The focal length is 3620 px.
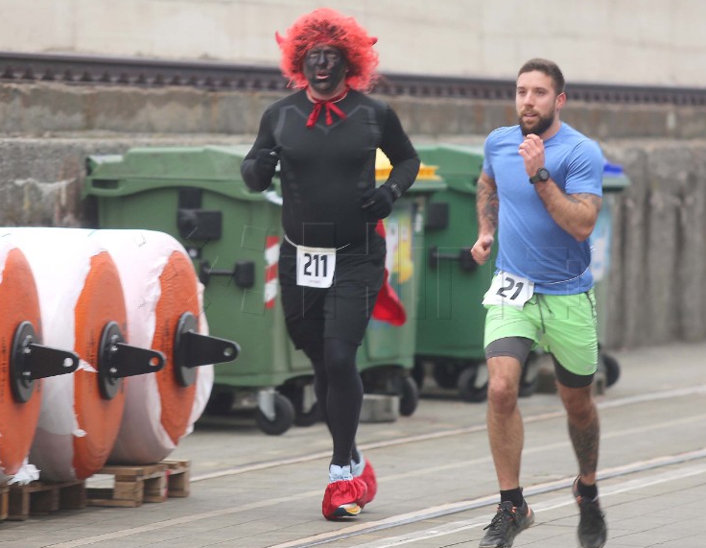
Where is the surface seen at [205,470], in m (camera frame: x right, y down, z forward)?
(-0.74, 0.99, 18.14)

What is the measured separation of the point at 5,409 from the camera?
13660 millimetres

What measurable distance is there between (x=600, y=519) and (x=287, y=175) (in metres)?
2.43

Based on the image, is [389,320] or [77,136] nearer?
[389,320]

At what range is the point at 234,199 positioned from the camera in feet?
69.2

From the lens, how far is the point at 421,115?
96.2 ft

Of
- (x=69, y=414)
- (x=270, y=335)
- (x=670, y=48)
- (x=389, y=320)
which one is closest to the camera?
(x=69, y=414)

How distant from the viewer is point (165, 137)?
24284 millimetres

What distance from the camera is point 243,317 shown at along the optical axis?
832 inches

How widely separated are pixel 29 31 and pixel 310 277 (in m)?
8.58

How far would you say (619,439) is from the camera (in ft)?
68.1

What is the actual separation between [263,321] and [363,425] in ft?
4.30

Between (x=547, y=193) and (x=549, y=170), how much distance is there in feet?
0.73

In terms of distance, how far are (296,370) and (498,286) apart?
7944 millimetres

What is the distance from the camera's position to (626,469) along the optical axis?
1803 centimetres

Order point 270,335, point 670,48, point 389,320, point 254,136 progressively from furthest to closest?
point 670,48 > point 254,136 > point 270,335 > point 389,320

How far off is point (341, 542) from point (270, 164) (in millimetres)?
1804

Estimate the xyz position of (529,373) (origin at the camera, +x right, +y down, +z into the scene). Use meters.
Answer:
(1.25, 0.70, 25.56)

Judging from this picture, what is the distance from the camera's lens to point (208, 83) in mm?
25549

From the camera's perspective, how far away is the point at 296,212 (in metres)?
15.0

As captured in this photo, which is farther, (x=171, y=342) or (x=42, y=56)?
(x=42, y=56)

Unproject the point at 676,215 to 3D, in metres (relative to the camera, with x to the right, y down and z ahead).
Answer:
(3.09, -0.56, 34.52)

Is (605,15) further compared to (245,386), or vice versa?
(605,15)
